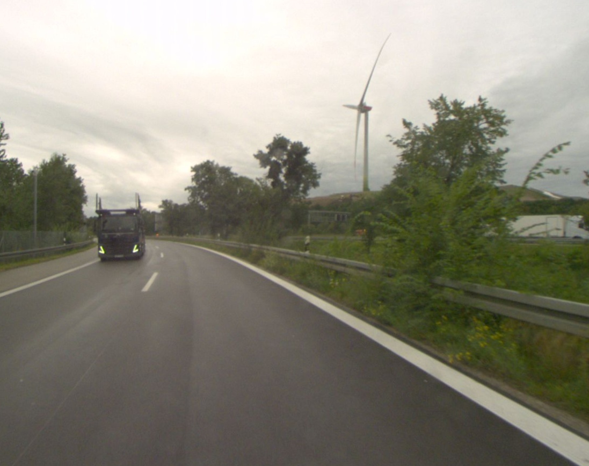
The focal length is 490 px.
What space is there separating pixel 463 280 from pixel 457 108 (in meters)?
24.9

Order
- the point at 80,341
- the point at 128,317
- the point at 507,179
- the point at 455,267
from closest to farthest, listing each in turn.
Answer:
the point at 80,341, the point at 455,267, the point at 128,317, the point at 507,179

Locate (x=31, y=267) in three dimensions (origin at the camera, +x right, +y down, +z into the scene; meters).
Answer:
(-13.96, 1.82, 23.59)

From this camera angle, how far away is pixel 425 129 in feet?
110

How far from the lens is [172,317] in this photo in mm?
9196

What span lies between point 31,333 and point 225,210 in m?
55.5

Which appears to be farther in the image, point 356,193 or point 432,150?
point 356,193

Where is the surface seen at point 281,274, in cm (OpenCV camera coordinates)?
(-60, 135, 1622)

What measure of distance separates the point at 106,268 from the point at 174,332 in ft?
50.7

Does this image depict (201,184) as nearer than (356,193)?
No

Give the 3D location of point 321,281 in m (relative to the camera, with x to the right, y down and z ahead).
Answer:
(0.53, 1.22, 12.61)

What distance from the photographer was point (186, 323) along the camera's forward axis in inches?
335

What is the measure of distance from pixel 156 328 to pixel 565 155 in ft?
20.4

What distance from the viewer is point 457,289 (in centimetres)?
720

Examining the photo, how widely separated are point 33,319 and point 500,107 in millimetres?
29017

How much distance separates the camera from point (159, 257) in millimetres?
29603

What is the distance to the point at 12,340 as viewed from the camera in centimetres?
710

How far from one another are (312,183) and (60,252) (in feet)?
75.4

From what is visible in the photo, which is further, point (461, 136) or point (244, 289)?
point (461, 136)

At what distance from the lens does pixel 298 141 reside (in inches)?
1809

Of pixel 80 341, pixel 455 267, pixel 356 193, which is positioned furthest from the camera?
pixel 356 193

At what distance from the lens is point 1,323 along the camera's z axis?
8.58 metres

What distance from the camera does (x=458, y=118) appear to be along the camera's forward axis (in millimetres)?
30562
